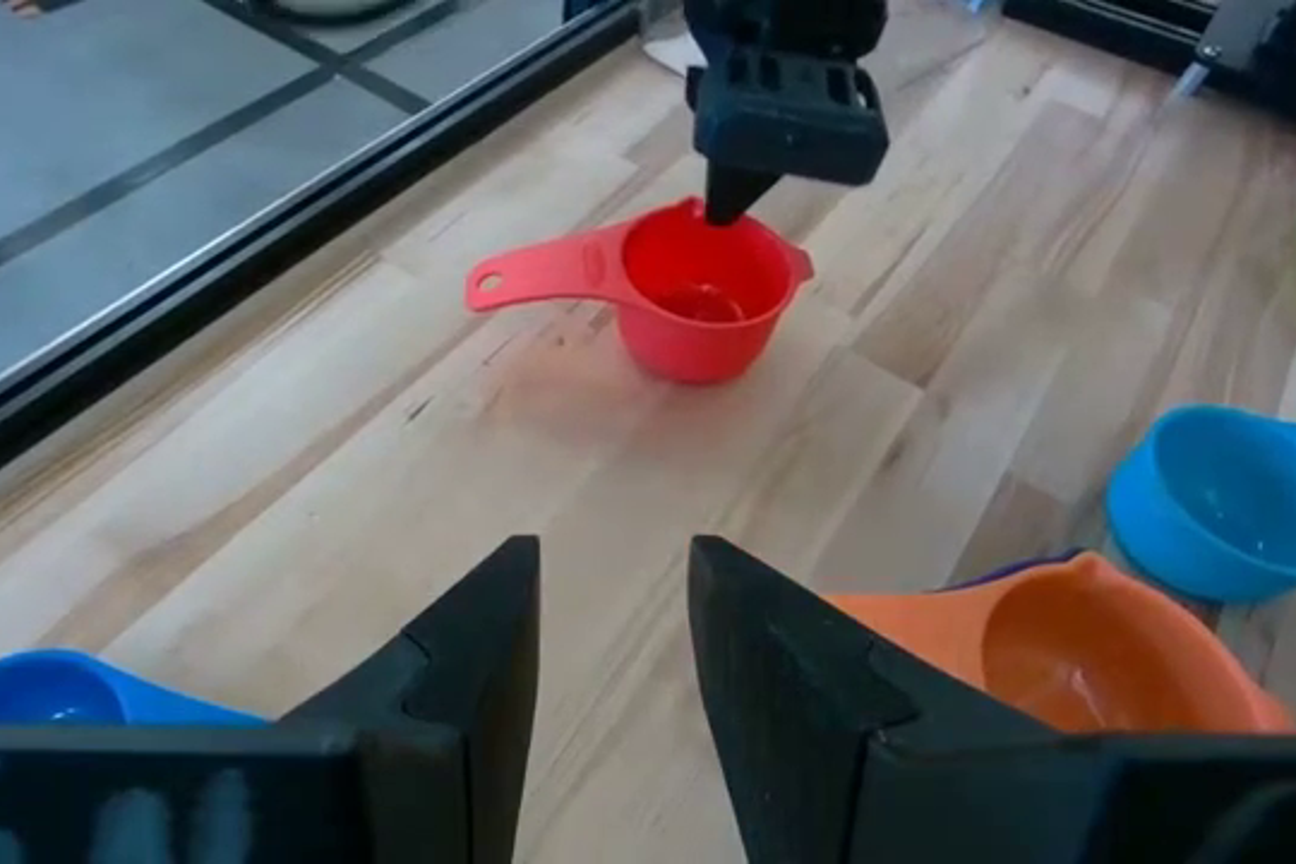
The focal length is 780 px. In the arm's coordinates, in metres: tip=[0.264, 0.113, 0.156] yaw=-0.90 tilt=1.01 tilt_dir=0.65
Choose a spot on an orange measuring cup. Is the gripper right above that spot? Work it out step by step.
Orange measuring cup: at (1059, 637)
Spot straight below the gripper: (570, 831)
Offset right in the picture: about 0.157 m
Offset up in the picture: about 0.050 m
Picture right, in the arm's axes = (cos(yaw), sin(yaw)) = (cos(-0.90), sin(-0.90)) = (0.622, -0.783)
Picture up, in the arm's axes = (-sin(yaw), cos(yaw)) = (0.783, 0.622)
Move = offset right * picture right + offset up * picture up = 0.157 * (0.622, -0.783) + 0.050 * (0.783, 0.622) = (0.137, -0.092) m
Goal = tip + move = (0.264, 0.113) + (0.137, -0.092) = (0.401, 0.021) m
Distance to move = sqrt(0.137^2 + (-0.092)^2) = 0.165 m
Lined up (within 0.02 m)? 0.165 >= 0.02, so no
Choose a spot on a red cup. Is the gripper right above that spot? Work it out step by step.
Red cup: at (702, 279)
Spot straight below the gripper: (570, 831)
Offset right in the picture: about 0.063 m
Offset up in the picture: about 0.229 m
Picture right, in the arm's axes = (cos(yaw), sin(yaw)) = (cos(-0.90), sin(-0.90)) = (0.622, -0.783)
Picture up, in the arm's axes = (-sin(yaw), cos(yaw)) = (0.783, 0.622)
Move = offset right * picture right + offset up * picture up = 0.063 * (0.622, -0.783) + 0.229 * (0.783, 0.622) = (0.218, 0.093) m
Goal = tip + move = (0.264, 0.113) + (0.218, 0.093) = (0.482, 0.206) m
Distance to move = sqrt(0.218^2 + 0.093^2) = 0.237 m
Lined up (within 0.02 m)? 0.237 >= 0.02, so no
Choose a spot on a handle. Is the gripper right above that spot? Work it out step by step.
Handle: at (567, 267)
Spot straight below the gripper: (570, 831)
Offset right in the picture: about -0.002 m
Offset up in the picture: about 0.202 m
Picture right, in the arm's axes = (cos(yaw), sin(yaw)) = (cos(-0.90), sin(-0.90)) = (0.622, -0.783)
Picture up, in the arm's axes = (-sin(yaw), cos(yaw)) = (0.783, 0.622)
Move = offset right * picture right + offset up * picture up = -0.002 * (0.622, -0.783) + 0.202 * (0.783, 0.622) = (0.157, 0.127) m
Goal = tip + move = (0.264, 0.113) + (0.157, 0.127) = (0.421, 0.240) m
Distance to move = sqrt(0.157^2 + 0.127^2) = 0.202 m
Lined up (within 0.02 m)? 0.202 >= 0.02, so no
